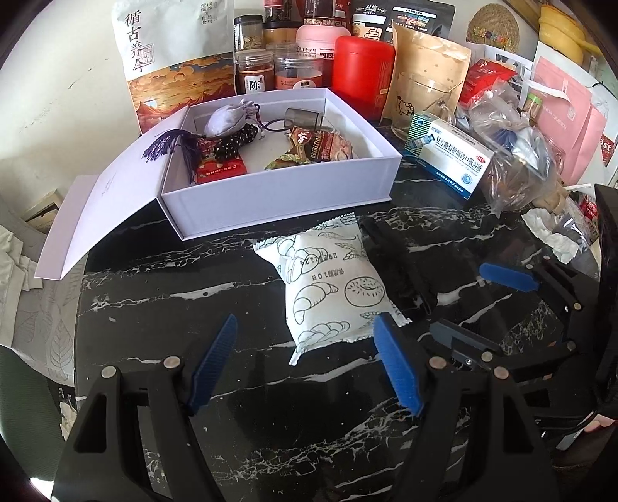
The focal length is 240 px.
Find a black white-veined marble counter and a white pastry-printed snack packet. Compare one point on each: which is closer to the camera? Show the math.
Black white-veined marble counter: pixel (162, 309), depth ≈ 17.0 cm
White pastry-printed snack packet: pixel (328, 285), depth ≈ 14.4 cm
Comparison: 14.4 < 17.0
Closer: white pastry-printed snack packet
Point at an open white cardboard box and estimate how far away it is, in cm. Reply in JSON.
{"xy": [278, 193], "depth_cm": 20.2}
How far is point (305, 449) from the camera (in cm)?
11.7
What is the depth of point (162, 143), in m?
0.21
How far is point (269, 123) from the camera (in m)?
0.34
